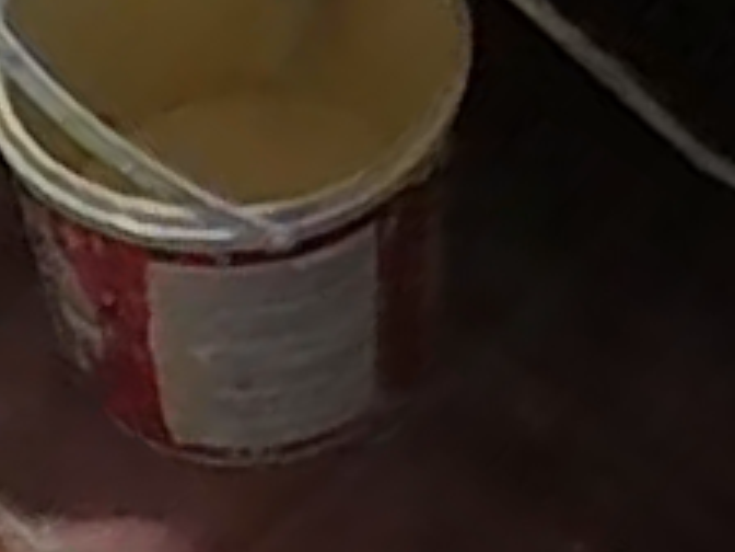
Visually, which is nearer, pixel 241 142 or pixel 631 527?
pixel 631 527

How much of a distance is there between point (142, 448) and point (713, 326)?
0.243 metres

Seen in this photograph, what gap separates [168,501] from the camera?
2.641ft

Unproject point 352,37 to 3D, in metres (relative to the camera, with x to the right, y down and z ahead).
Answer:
(-0.006, -0.101, 0.795)

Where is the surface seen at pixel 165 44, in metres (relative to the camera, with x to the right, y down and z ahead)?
(-0.091, -0.104, 0.840)

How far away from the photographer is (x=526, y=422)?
796 millimetres

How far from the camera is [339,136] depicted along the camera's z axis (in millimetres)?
857

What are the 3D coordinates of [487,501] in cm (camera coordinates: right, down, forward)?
(5.0, 9.5, 79.7)

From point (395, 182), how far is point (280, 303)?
7.4 centimetres

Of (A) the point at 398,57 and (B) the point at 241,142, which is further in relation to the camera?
(B) the point at 241,142

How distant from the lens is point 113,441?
2.624 feet

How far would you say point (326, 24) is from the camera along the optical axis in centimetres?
79.1

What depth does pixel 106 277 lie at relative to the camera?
69.1cm

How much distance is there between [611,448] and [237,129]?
22.7 centimetres

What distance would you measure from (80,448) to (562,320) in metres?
0.214

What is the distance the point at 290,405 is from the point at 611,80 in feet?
0.594

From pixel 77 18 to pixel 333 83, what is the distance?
123 mm

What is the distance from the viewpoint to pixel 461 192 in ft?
2.559

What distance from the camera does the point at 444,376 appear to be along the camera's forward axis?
794mm

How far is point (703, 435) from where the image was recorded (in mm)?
800
